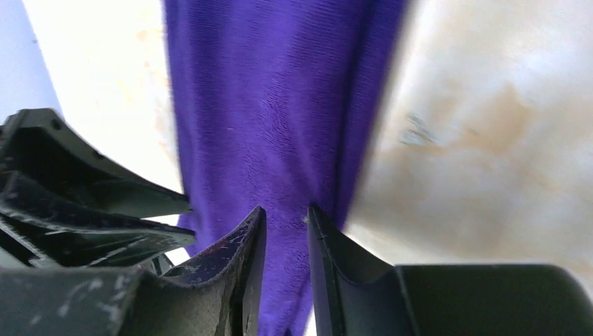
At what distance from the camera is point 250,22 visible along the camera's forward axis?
144mm

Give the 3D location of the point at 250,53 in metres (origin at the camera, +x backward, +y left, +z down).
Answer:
(-0.152, 0.023, -0.059)

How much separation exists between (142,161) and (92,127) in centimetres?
18.5

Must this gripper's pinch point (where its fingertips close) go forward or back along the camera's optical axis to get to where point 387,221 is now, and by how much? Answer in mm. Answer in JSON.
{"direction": "back", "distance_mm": 22}

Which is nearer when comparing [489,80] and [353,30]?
[489,80]

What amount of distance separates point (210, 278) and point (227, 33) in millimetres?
134

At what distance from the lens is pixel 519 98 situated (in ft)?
0.267

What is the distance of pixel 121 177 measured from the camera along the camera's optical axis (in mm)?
221

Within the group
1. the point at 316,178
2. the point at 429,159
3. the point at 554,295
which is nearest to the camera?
the point at 554,295

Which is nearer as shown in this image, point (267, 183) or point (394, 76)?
point (394, 76)

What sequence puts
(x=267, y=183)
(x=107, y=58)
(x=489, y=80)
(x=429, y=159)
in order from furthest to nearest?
(x=107, y=58)
(x=267, y=183)
(x=429, y=159)
(x=489, y=80)

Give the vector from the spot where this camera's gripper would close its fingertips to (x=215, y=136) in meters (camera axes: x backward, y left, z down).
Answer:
(-0.047, 0.049, -0.042)

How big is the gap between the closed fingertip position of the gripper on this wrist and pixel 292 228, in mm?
23

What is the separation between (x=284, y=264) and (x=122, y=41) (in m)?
0.234

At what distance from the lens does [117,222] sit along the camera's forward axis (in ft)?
0.637

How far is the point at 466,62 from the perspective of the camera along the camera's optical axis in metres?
0.087

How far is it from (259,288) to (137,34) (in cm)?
22.1

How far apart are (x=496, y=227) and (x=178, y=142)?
220mm

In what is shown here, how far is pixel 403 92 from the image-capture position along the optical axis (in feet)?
0.340

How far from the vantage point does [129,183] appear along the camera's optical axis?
22.4 cm

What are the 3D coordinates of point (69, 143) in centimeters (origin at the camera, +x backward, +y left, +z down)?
(-19.6, 14.9, -1.8)

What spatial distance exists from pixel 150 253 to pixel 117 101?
0.187 metres

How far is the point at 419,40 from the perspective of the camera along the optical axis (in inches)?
3.70

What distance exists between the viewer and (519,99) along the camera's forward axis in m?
0.081

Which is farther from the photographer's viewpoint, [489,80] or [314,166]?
[314,166]

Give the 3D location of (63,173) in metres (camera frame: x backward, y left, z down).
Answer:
(-0.201, 0.157, 0.002)

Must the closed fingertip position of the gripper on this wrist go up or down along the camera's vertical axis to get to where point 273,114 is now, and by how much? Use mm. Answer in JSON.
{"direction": "up", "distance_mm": 48}
